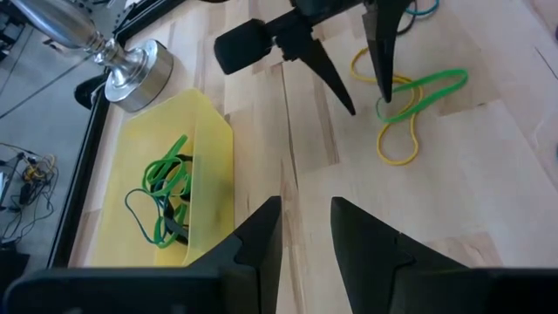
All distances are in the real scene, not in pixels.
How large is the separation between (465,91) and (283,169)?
16.9cm

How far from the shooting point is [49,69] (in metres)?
3.579

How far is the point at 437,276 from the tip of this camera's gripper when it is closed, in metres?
0.066

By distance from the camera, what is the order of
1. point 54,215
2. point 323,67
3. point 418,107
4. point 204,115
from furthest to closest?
point 54,215 > point 204,115 > point 418,107 > point 323,67

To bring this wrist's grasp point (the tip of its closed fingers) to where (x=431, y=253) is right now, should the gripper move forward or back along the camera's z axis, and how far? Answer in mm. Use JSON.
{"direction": "back", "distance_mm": 46}

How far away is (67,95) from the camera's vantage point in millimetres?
2986

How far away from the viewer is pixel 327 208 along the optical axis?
0.243 m

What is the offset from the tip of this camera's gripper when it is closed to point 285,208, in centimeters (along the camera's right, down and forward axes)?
(-0.6, 2.6, 15.4)

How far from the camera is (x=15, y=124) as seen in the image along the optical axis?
3.329 m

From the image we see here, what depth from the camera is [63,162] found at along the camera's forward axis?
243.0 centimetres

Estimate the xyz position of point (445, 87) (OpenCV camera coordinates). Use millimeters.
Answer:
(137, -60, 235)

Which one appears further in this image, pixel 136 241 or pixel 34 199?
pixel 34 199

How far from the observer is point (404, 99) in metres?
0.248

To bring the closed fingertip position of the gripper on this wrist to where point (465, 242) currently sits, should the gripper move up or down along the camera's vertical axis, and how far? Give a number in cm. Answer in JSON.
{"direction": "down", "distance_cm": 3.7}

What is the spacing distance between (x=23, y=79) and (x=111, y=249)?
506.5 cm

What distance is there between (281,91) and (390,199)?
0.174 meters

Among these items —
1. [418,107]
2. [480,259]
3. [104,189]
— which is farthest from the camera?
[104,189]

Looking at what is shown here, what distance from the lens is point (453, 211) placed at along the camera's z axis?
19.7 centimetres

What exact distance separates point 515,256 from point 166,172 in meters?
0.323

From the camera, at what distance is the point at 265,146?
30.4 cm

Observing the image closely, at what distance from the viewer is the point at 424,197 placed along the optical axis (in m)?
0.210

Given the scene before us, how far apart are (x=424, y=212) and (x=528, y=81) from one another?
0.407ft

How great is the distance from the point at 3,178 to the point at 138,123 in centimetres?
322.9

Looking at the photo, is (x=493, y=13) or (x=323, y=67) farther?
(x=493, y=13)

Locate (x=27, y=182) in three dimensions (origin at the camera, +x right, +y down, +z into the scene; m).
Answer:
(-2.262, 0.205, 2.486)

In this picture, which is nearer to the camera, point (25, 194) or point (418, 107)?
point (418, 107)

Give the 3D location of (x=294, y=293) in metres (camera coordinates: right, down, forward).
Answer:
(0.010, 0.108, 0.228)
